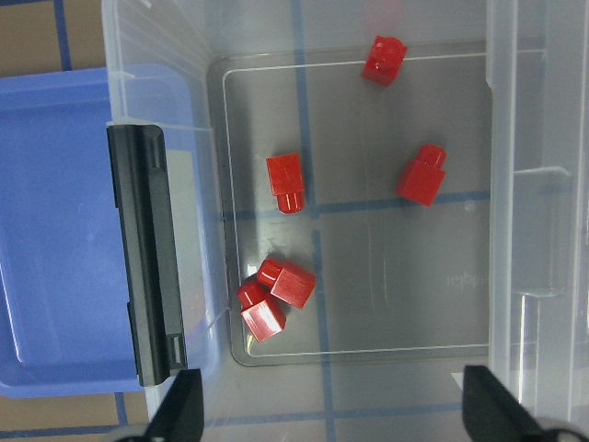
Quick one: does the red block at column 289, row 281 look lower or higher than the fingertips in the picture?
higher
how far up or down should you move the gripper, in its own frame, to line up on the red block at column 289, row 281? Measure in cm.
3 down
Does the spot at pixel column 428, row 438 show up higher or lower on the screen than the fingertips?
lower
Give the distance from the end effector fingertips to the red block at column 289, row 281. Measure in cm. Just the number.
26
